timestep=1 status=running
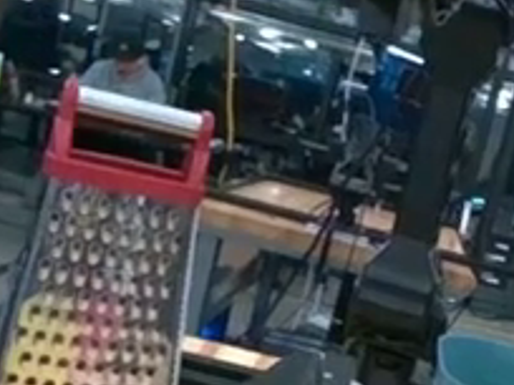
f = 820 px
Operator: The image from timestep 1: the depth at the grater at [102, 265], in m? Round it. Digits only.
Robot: 0.6
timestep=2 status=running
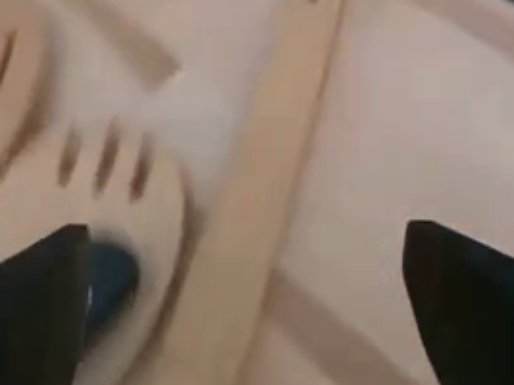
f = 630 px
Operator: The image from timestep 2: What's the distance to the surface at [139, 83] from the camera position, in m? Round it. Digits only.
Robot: 0.2
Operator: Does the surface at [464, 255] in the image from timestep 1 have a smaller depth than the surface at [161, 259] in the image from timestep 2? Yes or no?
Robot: No
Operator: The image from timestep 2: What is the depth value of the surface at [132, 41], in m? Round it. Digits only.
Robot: 0.2
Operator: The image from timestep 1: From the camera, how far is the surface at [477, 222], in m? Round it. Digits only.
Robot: 2.6
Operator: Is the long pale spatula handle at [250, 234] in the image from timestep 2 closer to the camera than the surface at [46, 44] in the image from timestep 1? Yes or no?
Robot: Yes
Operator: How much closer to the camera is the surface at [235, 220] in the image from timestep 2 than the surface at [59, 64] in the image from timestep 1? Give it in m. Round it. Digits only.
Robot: 4.7
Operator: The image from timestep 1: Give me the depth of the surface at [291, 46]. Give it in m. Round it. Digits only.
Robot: 4.7
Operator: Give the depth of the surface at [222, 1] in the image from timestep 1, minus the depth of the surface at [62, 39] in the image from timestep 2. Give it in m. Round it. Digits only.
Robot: 4.5
